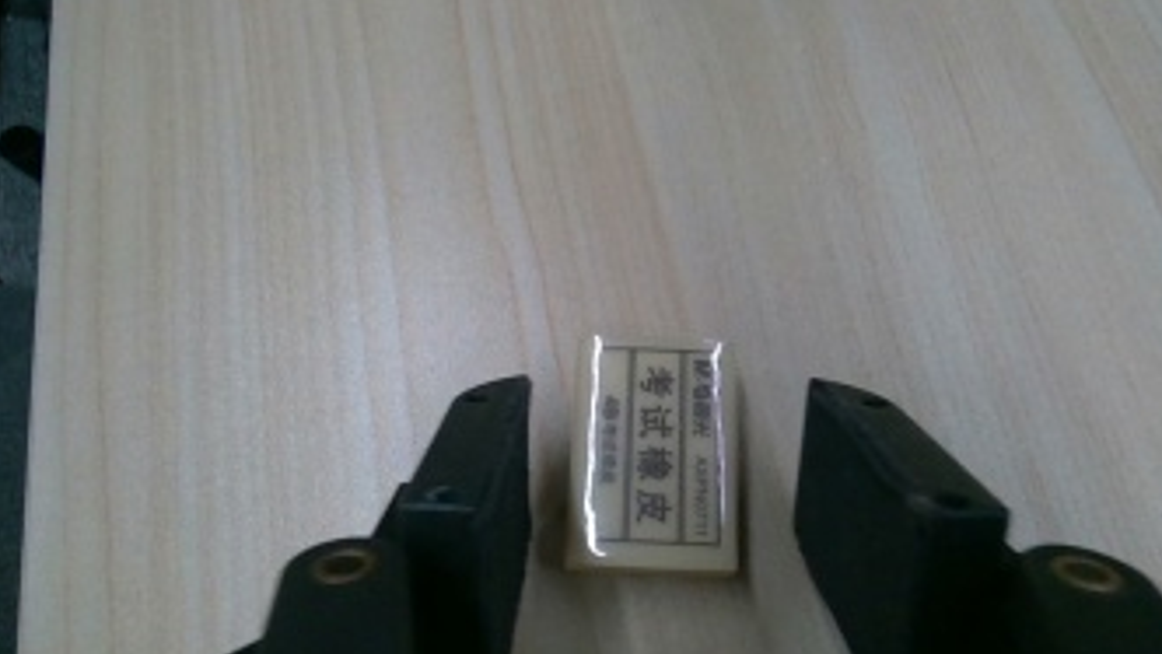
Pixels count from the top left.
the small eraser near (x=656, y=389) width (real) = 21 mm
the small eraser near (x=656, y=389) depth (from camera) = 105 mm
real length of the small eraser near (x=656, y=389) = 32 mm
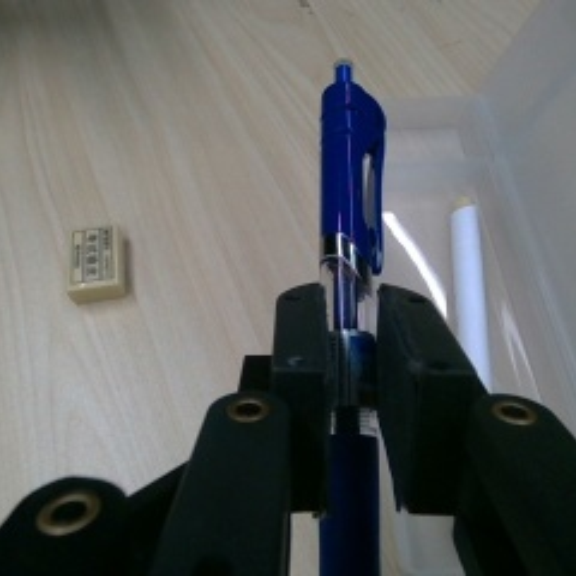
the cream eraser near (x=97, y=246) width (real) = 22 mm
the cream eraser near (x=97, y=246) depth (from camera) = 228 mm
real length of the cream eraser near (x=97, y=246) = 32 mm
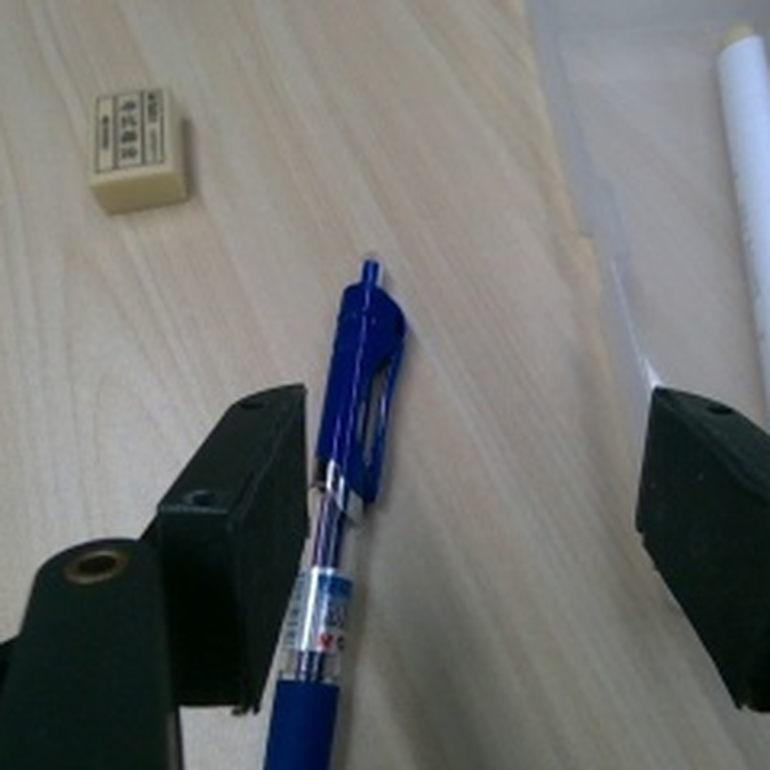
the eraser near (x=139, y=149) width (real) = 22 mm
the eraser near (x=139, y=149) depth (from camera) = 180 mm
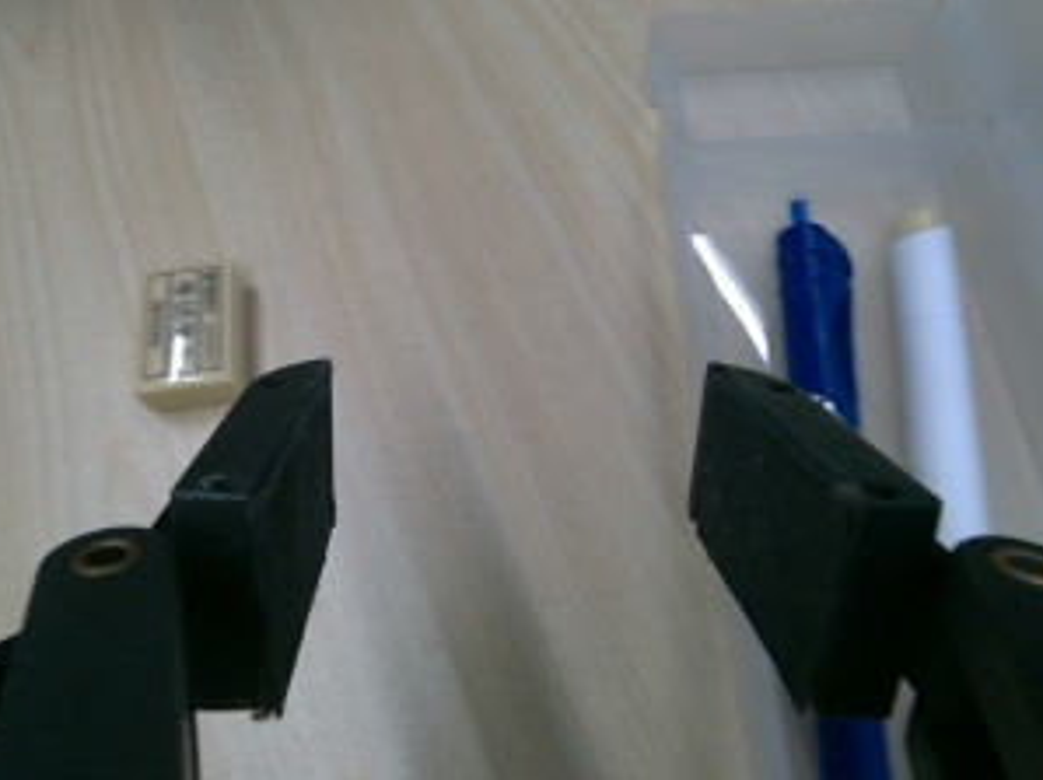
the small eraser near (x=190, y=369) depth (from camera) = 168 mm
